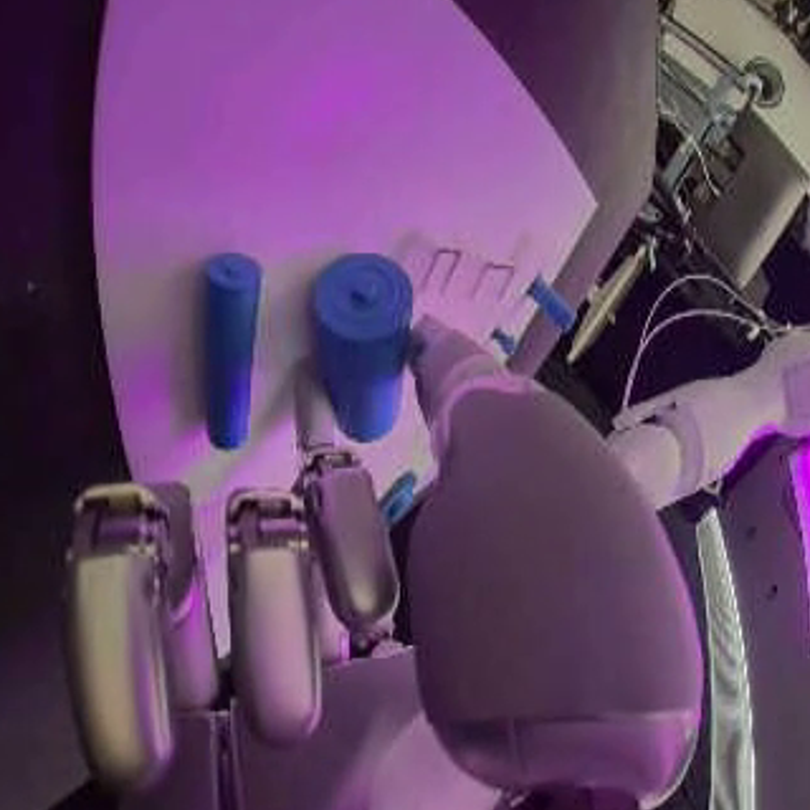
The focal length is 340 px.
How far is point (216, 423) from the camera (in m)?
0.10
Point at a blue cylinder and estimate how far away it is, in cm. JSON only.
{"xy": [229, 279], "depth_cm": 7.1}
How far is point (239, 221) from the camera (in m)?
0.07
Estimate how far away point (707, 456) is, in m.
0.33
